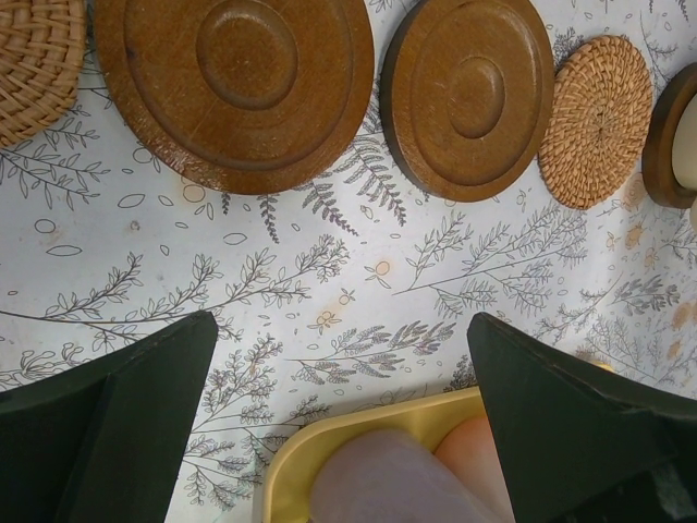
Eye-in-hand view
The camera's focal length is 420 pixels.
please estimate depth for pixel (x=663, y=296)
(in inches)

About 15.2 in.

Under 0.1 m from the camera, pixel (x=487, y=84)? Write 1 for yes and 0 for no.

0

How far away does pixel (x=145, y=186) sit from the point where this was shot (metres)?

About 0.171 m.

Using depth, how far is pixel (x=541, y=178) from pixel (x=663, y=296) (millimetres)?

About 218 mm.

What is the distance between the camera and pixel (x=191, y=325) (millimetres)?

About 128 mm.

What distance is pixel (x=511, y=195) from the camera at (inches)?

About 10.4 in.

